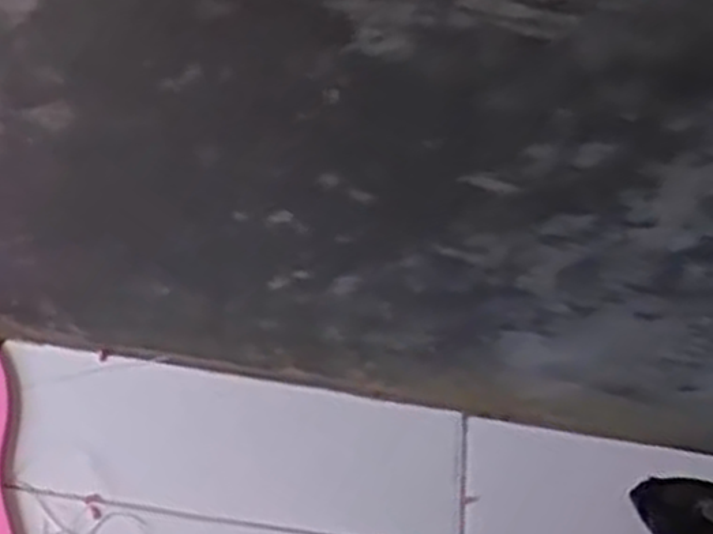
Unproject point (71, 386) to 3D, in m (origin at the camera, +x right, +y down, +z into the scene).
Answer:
(-0.236, 0.099, 0.879)

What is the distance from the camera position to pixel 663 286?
774 mm

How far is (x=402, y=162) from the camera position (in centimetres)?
70.1

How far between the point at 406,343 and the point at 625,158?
24.4 cm

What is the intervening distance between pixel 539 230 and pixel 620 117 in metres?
0.11

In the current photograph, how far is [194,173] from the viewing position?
721 mm

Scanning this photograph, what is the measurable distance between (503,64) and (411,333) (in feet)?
0.86

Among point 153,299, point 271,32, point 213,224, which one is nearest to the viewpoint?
point 271,32

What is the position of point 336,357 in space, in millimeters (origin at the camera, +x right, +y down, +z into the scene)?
(-17, 73, 876)

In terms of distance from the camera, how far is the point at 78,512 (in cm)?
80.2

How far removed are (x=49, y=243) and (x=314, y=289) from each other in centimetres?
20.2

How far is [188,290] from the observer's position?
827mm

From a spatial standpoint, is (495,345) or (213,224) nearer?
(213,224)

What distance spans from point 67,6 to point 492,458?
19.17 inches

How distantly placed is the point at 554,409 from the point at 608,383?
0.178 feet

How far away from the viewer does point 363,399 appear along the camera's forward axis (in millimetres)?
898

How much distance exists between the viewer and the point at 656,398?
87.3 centimetres

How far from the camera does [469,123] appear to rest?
2.217ft

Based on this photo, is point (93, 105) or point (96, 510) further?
point (96, 510)

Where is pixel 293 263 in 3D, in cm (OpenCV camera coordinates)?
(-4.6, -0.2, 79.2)

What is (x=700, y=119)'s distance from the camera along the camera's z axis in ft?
2.17

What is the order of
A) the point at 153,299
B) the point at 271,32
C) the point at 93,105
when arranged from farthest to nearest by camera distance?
the point at 153,299
the point at 93,105
the point at 271,32

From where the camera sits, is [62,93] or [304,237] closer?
[62,93]
